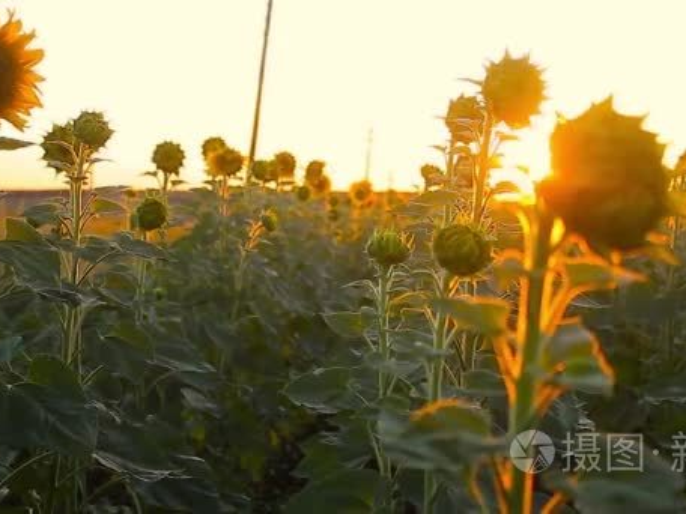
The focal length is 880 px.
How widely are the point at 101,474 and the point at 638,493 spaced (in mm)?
2791

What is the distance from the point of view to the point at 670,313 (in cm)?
376

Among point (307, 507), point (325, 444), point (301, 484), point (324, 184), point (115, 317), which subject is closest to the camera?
point (307, 507)

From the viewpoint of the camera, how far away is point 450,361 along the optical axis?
2.27 meters

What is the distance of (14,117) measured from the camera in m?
2.36

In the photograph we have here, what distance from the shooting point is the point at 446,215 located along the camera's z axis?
8.11 feet

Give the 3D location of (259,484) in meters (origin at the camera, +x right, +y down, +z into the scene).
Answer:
(-0.36, 0.99, 3.83)

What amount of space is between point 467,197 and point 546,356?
58.9 inches

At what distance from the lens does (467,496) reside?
1401 millimetres

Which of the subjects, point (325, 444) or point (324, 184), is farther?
point (324, 184)

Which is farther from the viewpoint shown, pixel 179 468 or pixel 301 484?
pixel 301 484

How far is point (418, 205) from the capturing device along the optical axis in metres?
2.51

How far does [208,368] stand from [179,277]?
6.90 feet

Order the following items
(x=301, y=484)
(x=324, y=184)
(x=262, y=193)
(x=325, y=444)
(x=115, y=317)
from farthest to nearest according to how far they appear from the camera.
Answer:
(x=324, y=184) > (x=262, y=193) > (x=301, y=484) > (x=115, y=317) > (x=325, y=444)

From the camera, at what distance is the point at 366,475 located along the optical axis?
1.66 m

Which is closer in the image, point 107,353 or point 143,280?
point 107,353

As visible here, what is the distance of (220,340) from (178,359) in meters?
1.17

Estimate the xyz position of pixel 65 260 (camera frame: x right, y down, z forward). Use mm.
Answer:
(-722, 10, 2330)

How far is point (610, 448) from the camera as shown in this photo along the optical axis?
3.24ft

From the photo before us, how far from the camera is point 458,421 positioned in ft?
3.15

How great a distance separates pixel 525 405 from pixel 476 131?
1.35 meters

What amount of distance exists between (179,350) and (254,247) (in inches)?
90.3

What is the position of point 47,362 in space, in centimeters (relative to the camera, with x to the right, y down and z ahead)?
(-63, 23, 190)
